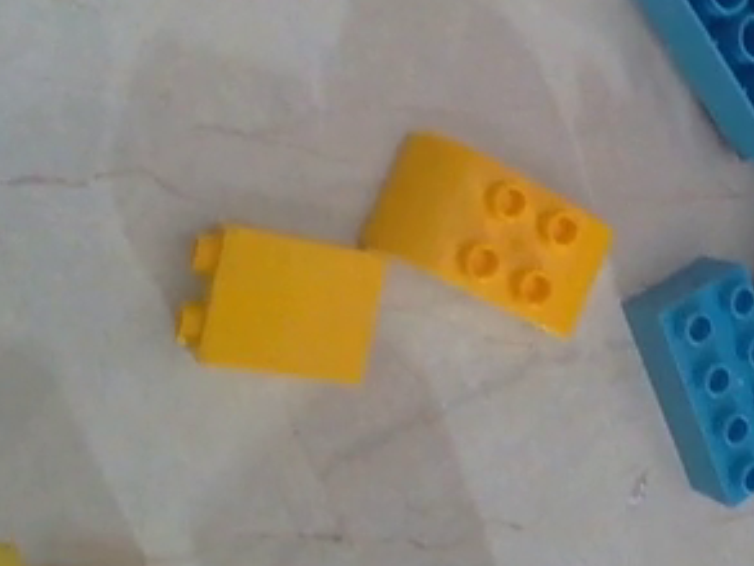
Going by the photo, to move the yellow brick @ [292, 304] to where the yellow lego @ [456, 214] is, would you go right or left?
right
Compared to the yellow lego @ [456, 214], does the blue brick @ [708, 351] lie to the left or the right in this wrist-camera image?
right
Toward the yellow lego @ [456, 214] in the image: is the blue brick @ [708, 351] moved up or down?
up
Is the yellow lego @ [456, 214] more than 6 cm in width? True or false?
false
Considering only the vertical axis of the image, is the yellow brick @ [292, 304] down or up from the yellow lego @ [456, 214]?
down
